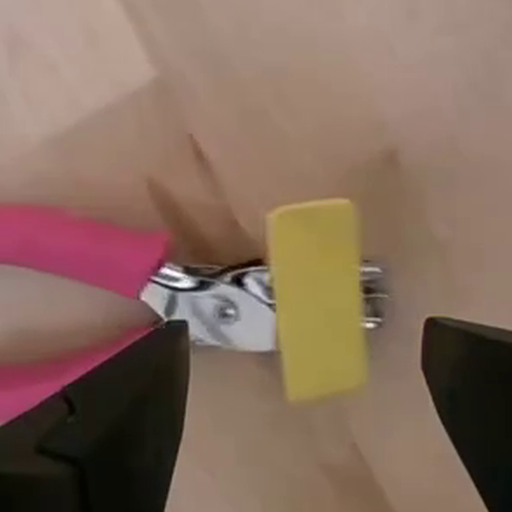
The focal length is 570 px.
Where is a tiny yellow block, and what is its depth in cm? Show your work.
Position in the image: (315, 259)
Edges: (310, 202), (324, 396)
Size in pixels = √((324 − 310)² + (396 − 202)²) = 195 px
Real size ≈ 5.0 cm
Distance from the camera = focal length × real size ÷ size in pixels = 570 × 5.0 ÷ 195 = 14.6 cm
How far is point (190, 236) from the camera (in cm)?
15.8
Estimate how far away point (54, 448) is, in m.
0.061
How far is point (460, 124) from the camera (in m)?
0.147
